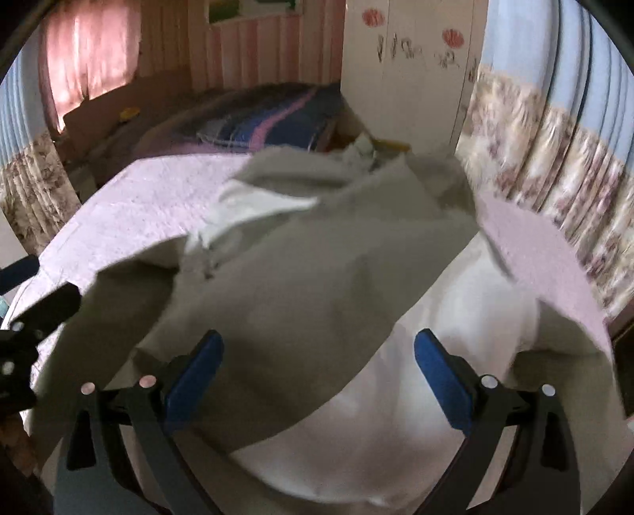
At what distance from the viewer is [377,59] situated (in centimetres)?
164.5

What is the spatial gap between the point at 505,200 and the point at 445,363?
45.0cm

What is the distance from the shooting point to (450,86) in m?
1.634

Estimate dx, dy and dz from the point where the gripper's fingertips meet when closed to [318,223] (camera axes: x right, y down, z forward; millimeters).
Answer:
(0, -61, 30)

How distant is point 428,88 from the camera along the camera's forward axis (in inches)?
67.94

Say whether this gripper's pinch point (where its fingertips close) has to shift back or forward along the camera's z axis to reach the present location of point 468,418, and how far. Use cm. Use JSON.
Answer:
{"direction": "back", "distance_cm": 7.6}

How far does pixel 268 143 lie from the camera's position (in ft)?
3.587

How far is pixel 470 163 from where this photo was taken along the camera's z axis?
40.7 centimetres

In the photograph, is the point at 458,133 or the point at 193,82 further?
the point at 193,82

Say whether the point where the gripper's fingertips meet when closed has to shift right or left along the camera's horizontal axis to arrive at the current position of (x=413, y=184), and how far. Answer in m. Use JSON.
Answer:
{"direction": "right", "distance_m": 0.081}

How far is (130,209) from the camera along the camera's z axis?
1.020 ft

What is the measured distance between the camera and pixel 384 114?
6.692 feet

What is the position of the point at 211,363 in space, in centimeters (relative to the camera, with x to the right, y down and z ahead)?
(-4.5, 4.3, 8.9)

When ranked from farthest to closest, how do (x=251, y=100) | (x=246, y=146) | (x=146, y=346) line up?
(x=251, y=100) > (x=246, y=146) > (x=146, y=346)

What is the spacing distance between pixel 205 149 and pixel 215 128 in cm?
13.4

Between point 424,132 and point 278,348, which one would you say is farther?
point 424,132

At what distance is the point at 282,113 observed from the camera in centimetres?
129.4

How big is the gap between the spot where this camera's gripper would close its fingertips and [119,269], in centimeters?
17.2

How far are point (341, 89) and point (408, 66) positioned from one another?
710mm

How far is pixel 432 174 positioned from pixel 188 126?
1.592m

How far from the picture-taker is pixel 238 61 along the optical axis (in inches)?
87.54

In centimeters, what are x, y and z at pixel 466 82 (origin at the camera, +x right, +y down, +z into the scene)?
(143.5, -170.9, 154.2)

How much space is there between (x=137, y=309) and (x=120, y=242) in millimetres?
179

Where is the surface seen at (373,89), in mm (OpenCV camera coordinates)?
(535, -1640, 1882)

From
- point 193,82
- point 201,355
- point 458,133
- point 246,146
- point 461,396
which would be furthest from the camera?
point 193,82

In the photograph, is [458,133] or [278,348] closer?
[278,348]

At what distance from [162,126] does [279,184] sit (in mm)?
1786
